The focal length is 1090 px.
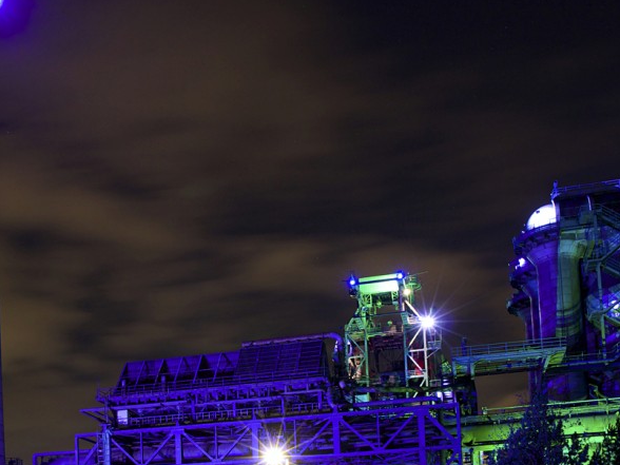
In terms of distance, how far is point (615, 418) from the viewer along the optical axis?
80521 mm

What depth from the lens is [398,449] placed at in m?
79.3

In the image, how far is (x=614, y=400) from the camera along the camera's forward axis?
80.1 meters

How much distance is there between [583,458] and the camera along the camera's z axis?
218ft

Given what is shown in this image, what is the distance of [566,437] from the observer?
70.1 m

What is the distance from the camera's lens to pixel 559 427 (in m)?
65.9

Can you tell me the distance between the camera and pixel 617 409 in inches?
3172

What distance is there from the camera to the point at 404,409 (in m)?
79.4
